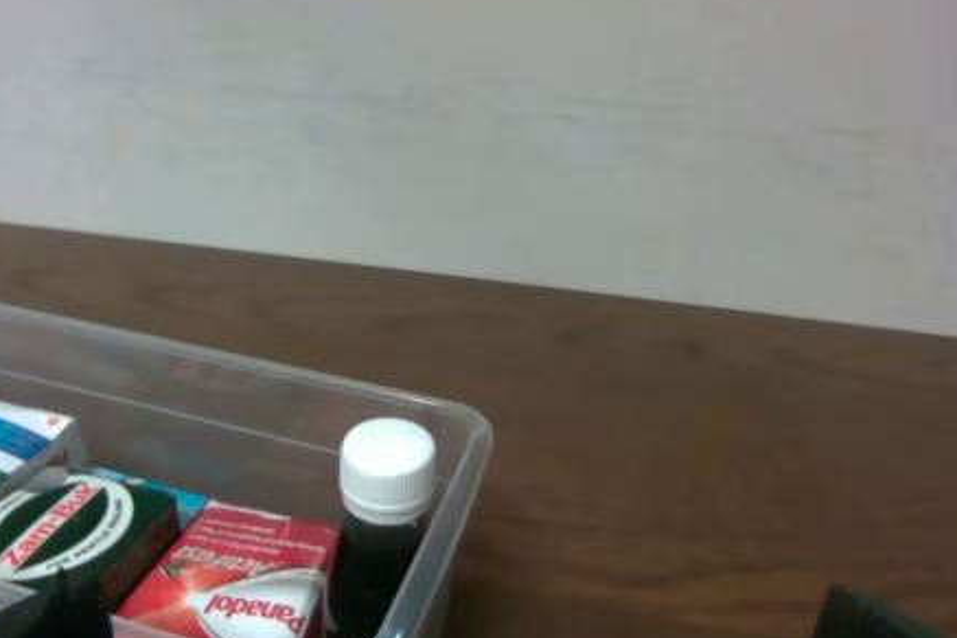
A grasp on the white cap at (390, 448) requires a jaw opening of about 3 cm.
